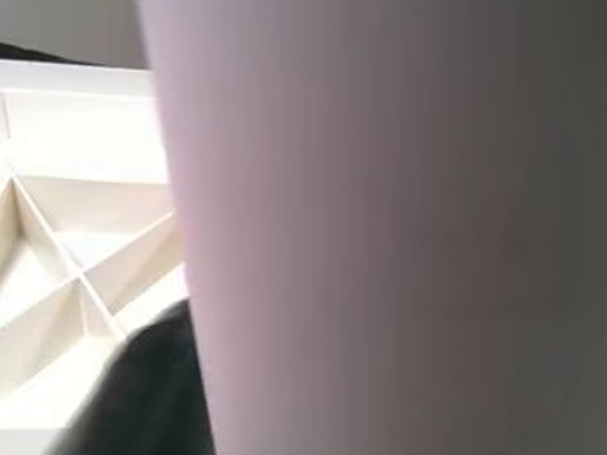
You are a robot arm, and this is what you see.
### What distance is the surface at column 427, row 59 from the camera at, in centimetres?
3.9 cm.

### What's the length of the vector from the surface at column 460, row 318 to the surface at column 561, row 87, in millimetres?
17 mm.

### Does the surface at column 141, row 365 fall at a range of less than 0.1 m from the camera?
Yep.

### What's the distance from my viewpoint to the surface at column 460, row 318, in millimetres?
45 mm.

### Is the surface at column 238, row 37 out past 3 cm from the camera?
Yep.

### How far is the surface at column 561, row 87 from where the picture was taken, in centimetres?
3.8 cm.

